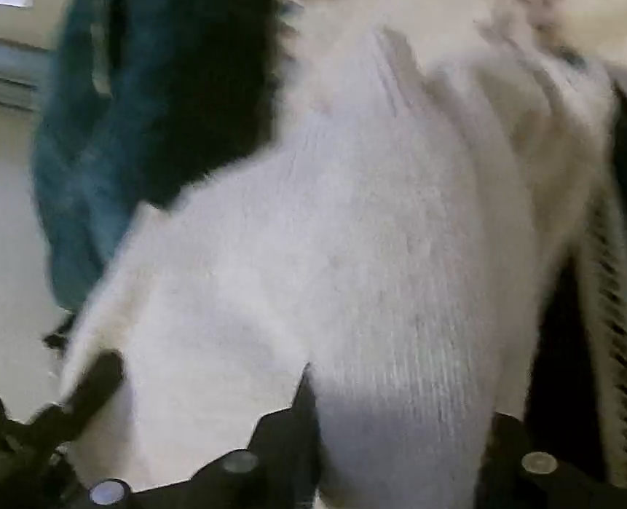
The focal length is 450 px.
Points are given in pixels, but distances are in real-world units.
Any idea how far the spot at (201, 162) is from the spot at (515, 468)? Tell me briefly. Straight line: 0.397m.
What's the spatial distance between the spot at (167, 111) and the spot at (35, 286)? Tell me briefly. About 1.674m, straight-line.
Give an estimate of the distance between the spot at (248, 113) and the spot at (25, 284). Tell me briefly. ~1.732m
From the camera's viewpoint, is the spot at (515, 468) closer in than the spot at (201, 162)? Yep
